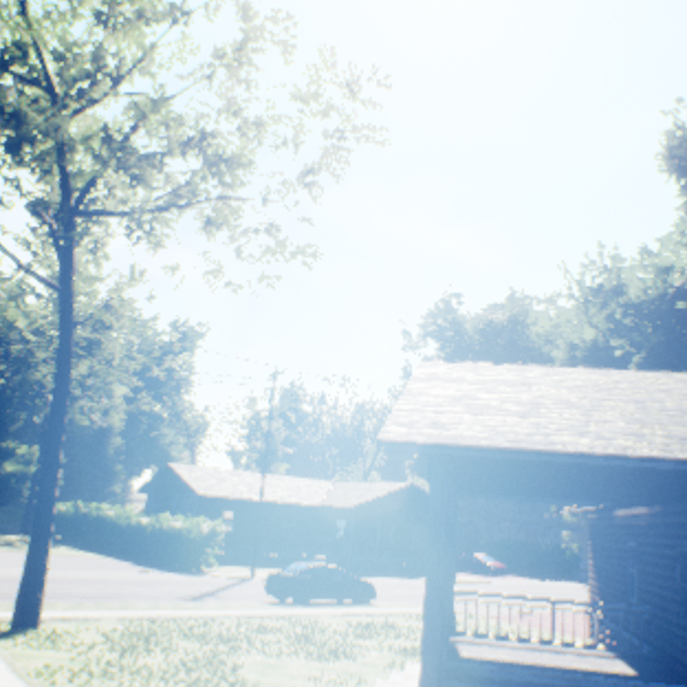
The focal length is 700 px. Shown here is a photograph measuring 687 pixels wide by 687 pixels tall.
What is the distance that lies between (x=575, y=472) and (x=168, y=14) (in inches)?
573

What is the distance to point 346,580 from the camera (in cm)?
3008

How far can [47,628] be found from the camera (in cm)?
1981

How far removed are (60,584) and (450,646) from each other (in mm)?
20695

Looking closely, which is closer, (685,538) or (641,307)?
(685,538)

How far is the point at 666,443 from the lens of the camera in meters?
8.03

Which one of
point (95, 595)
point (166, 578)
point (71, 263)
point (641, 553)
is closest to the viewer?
point (641, 553)

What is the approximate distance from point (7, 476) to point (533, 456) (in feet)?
211

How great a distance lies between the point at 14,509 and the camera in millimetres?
78149

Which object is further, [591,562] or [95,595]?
[95,595]

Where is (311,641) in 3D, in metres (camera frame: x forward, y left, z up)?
(20.49, 0.87, -8.67)

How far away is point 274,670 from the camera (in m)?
16.6

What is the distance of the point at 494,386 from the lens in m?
11.4

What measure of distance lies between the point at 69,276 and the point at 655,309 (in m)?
18.9

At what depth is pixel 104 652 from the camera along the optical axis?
56.1 ft

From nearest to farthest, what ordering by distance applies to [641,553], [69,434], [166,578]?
[641,553] < [166,578] < [69,434]

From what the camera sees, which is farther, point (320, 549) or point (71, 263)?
point (320, 549)

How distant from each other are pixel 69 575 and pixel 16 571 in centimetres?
238

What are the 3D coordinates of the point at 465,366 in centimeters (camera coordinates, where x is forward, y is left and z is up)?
(1337, -237, -45)

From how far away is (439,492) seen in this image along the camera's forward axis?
27.6 feet

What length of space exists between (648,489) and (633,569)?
8.47 meters

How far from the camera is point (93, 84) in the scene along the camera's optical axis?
56.0 feet

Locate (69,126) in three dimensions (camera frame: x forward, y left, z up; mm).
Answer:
(18409, 6974, 5546)
